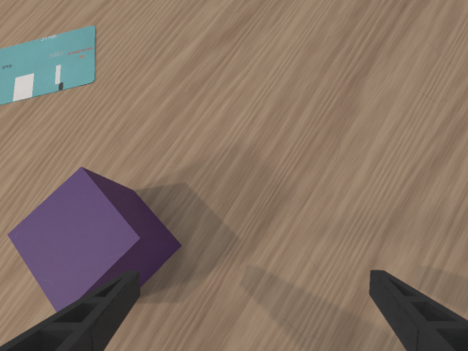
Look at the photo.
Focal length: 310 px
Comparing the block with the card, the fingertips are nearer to the block.
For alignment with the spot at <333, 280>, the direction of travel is right.
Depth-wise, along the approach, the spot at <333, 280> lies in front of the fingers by 3.6cm.
